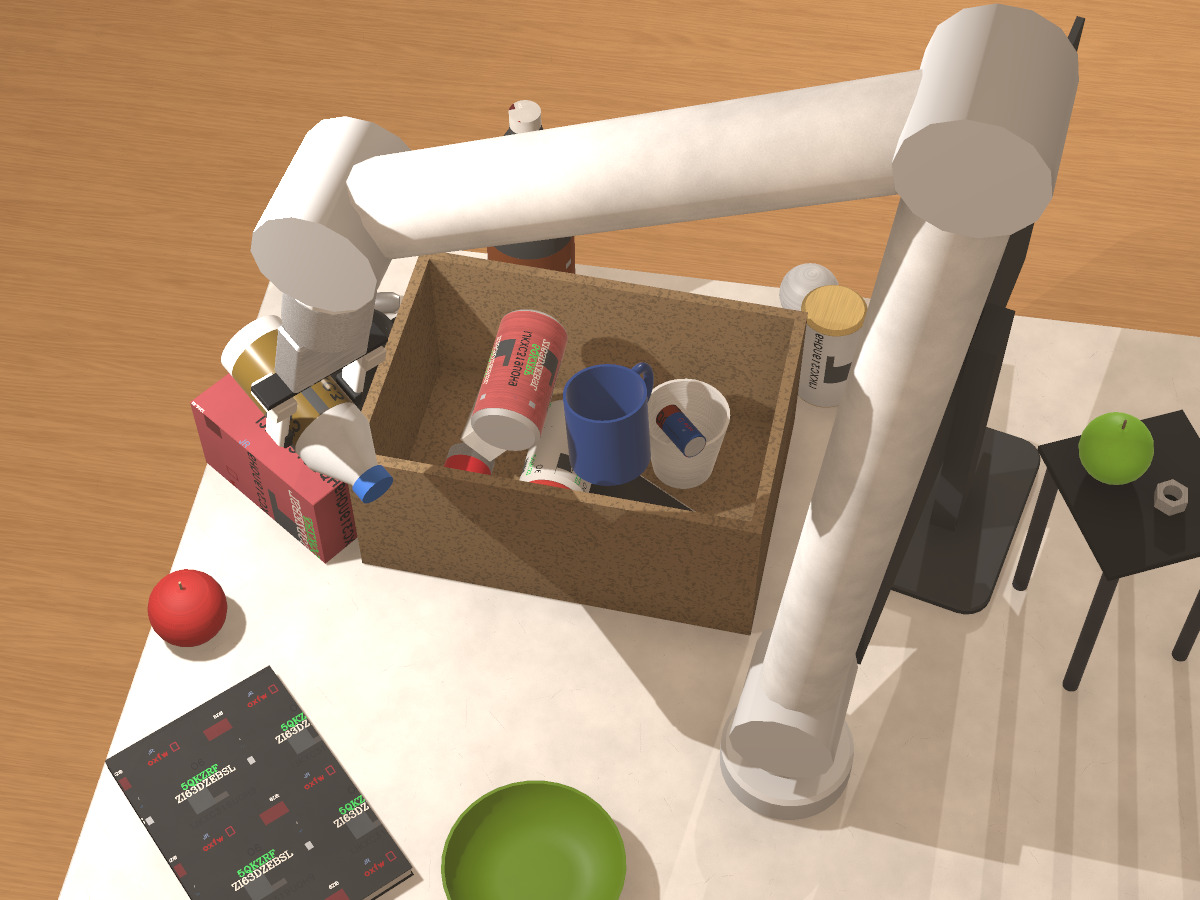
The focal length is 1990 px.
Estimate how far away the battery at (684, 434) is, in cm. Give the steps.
Physical size: about 5.5 cm
Endpoints: (662, 409), (699, 452)
Apparent size = sqrt((699 - 662)^2 + (452 - 409)^2) = 57 px
Distance from the camera = focal length * physical size / apparent size = 1990 * 5.5 / 57 = 192.0 cm
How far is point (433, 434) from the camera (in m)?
2.015
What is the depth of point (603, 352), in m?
1.989
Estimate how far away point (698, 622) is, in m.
1.878
